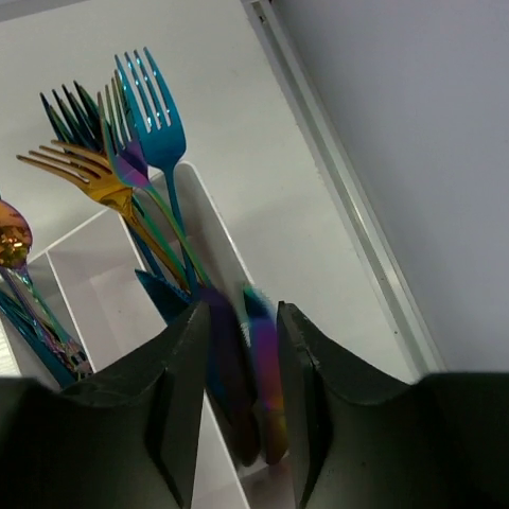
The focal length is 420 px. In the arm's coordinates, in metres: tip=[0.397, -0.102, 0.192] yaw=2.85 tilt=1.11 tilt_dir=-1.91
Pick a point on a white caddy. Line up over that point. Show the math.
White caddy: pixel (90, 248)
Going straight down, the gripper lands at: (232, 325)
Offset right in the image ≈ -0.090 m
Offset up in the image ≈ 0.052 m
Image right, in the arm's axes = (cos(yaw), sin(yaw)) = (cos(2.85), sin(2.85)) = (-0.958, 0.287)
Image up, in the arm's axes = (-sin(yaw), cos(yaw)) = (-0.287, -0.958)
Move = offset right × image right + offset up × image up = -0.090 × (-0.958, 0.287) + 0.052 × (-0.287, -0.958) = (0.071, -0.076) m
Target = tip + move = (0.397, -0.102) + (0.071, -0.076) = (0.468, -0.178) m
Distance to move = √(0.071² + (-0.076)²) = 0.104 m
Lined up before moving (within 0.02 m)? 0.104 ≥ 0.02, so no
